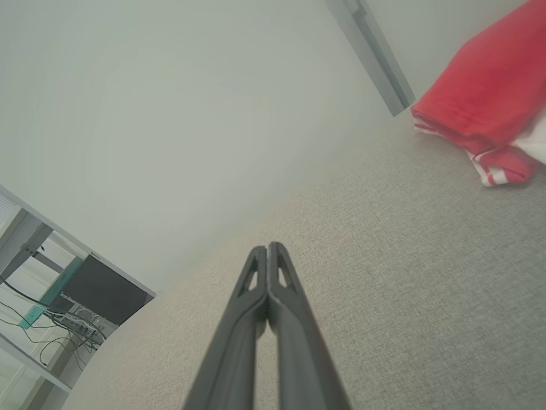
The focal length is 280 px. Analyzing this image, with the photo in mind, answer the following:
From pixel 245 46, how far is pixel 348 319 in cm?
63.6

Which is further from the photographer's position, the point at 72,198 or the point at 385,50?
the point at 72,198

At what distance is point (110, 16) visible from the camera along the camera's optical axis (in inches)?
24.41

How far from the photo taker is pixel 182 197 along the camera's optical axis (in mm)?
826

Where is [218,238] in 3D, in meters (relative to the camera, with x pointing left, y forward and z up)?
(0.177, 0.889, -0.107)

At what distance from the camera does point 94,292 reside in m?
1.474

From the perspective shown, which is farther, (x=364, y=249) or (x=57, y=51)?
(x=57, y=51)

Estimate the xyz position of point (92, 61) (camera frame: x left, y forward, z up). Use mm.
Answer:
(419, 658, 334)

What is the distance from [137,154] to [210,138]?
208mm

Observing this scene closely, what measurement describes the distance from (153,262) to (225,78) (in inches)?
24.89

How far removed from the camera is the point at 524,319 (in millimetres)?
146

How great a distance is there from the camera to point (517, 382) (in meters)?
0.129

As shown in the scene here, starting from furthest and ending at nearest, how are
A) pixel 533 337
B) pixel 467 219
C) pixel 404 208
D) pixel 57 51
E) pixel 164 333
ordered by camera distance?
pixel 57 51 → pixel 164 333 → pixel 404 208 → pixel 467 219 → pixel 533 337

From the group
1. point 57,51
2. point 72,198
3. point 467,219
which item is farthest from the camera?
point 72,198

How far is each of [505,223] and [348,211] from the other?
0.144 m

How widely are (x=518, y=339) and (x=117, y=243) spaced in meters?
1.002

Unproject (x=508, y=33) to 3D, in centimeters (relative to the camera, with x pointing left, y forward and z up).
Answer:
(-20.4, 25.0, 14.8)

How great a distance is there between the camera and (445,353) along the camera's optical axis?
159 millimetres

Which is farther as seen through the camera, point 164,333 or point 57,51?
point 57,51

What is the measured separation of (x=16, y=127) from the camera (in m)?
0.716

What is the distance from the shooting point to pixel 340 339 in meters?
0.208

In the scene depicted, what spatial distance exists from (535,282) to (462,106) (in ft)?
0.579

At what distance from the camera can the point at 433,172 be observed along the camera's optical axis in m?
0.272
